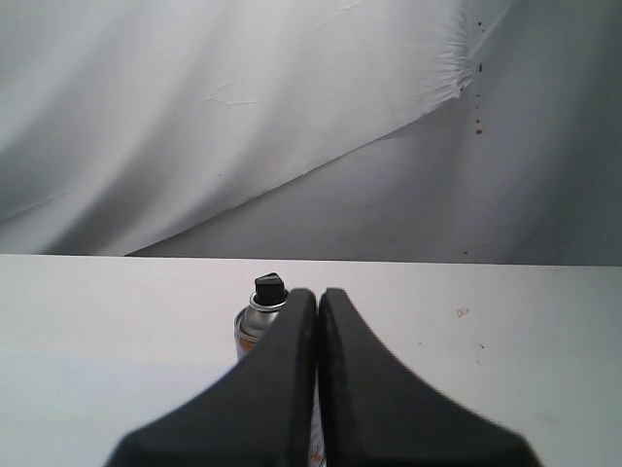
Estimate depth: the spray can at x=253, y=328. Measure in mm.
361 mm.
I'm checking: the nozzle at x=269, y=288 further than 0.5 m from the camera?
No.
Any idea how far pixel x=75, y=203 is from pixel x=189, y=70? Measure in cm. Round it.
43 cm.
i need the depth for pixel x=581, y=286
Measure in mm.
658 mm.
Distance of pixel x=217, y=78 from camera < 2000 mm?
Yes.
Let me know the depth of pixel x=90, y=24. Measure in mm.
968 mm.
